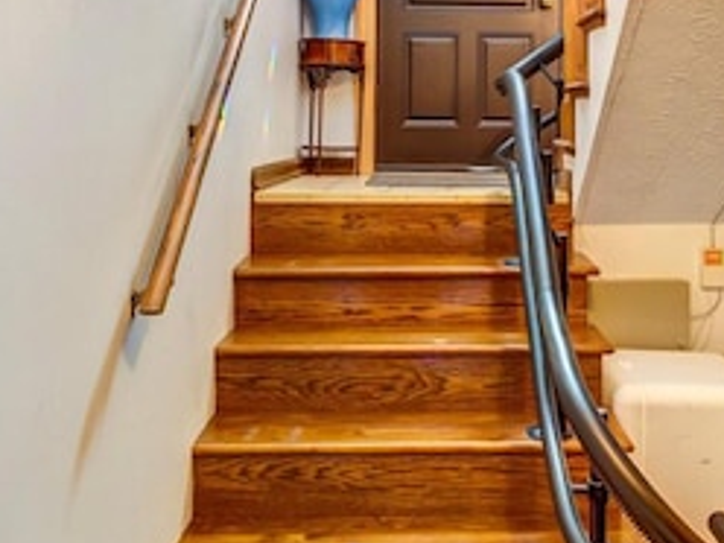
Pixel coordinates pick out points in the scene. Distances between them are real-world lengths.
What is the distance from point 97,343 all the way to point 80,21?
52 cm

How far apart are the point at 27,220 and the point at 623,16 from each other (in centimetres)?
150

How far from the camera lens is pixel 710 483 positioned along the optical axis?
8.38 feet

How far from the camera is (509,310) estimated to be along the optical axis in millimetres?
2736

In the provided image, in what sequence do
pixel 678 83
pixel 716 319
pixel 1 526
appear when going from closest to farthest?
pixel 1 526 → pixel 678 83 → pixel 716 319

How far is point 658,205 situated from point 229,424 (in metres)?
1.50

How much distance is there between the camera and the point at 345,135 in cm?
433

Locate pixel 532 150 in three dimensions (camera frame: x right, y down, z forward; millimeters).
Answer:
(422, -300, 2315)

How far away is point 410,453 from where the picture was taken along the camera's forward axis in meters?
2.27

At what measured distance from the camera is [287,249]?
3015 millimetres

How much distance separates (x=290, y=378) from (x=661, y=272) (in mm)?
1330

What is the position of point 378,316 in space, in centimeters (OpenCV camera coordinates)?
(5, 12, 274)

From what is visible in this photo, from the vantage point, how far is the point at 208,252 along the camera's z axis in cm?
244

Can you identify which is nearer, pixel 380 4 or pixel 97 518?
pixel 97 518

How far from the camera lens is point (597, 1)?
8.20ft

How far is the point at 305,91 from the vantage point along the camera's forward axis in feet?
13.7

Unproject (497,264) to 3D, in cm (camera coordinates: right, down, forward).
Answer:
(40, -3, 281)

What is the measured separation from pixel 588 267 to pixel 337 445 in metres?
1.01

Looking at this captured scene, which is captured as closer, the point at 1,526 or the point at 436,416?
the point at 1,526

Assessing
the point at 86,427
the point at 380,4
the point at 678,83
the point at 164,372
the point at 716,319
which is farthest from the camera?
the point at 380,4

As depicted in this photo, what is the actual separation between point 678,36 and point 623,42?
14cm

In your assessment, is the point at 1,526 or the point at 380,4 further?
the point at 380,4

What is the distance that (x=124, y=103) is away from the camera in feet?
5.78
